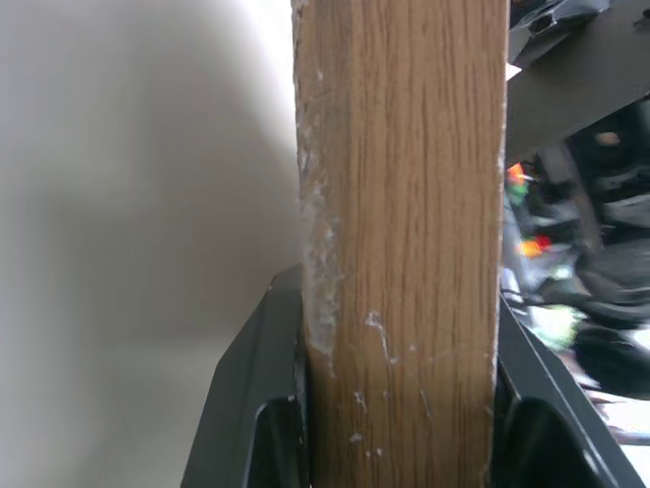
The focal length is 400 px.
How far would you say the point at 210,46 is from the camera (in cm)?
14.6

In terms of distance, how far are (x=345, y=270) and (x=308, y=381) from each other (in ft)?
0.06

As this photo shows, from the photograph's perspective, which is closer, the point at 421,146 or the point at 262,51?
the point at 421,146

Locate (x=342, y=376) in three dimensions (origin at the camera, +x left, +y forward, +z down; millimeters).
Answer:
(-3, 61, 20)

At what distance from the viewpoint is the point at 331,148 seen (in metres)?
0.06

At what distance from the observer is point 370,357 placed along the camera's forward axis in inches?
2.35

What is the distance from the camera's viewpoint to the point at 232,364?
0.06 metres

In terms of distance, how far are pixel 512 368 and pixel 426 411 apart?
0.049 ft

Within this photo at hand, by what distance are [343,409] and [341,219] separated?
2.9 centimetres

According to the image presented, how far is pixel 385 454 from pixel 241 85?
0.14 meters

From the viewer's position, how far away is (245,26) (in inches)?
6.35

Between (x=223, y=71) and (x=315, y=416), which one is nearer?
(x=315, y=416)

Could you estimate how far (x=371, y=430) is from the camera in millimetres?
61

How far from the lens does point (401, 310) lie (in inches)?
2.34

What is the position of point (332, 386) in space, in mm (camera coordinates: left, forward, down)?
(-1, 61, 22)

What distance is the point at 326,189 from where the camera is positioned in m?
0.06

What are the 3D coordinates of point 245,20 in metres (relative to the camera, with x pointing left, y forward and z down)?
(0.033, 0.162, -0.092)

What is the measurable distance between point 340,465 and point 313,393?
0.46 inches

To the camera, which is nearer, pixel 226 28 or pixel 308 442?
pixel 308 442

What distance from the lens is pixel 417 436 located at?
60mm

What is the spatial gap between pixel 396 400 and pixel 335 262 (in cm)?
2.3
